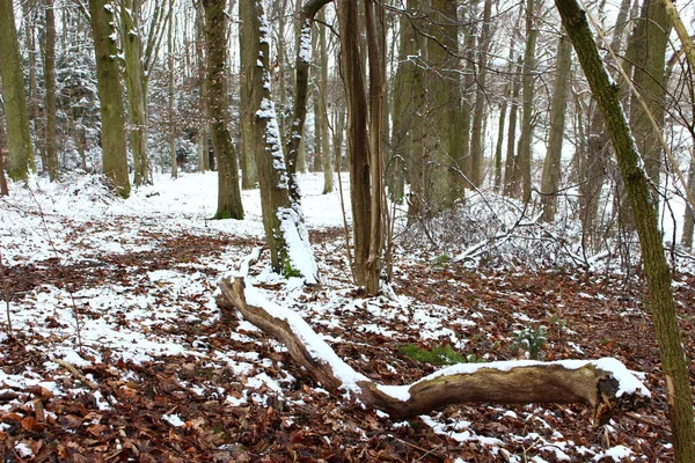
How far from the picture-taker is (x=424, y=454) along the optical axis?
246 cm

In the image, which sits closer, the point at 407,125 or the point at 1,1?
the point at 407,125

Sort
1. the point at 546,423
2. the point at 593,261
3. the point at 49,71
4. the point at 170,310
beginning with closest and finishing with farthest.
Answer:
the point at 546,423 → the point at 170,310 → the point at 593,261 → the point at 49,71

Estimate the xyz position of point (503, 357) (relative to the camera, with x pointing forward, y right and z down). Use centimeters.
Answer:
(408, 146, 118)

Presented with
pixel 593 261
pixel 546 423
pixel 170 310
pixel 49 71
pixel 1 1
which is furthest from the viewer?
pixel 49 71

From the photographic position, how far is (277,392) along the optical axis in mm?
2961

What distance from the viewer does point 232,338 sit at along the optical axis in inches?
154

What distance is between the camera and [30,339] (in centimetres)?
306

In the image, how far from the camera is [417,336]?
445 centimetres

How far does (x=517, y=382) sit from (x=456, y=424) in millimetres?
723

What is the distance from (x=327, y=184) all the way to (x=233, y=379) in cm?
1792

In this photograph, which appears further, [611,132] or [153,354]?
[153,354]

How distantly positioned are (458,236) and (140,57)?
20.4 meters

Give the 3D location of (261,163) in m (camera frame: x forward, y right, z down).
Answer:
(5.85, -1.16, -0.91)

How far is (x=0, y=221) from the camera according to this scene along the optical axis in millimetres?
7738

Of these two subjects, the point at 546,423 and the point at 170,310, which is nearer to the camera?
the point at 546,423

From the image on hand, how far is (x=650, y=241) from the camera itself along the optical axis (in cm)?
184

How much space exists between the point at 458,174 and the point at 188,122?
25.2 ft

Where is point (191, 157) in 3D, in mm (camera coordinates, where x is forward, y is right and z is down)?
(36688, -13161, -6214)

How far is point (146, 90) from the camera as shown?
21422mm

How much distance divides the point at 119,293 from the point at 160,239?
430 cm

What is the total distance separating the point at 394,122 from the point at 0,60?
10146 millimetres

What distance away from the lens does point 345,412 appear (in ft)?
9.20
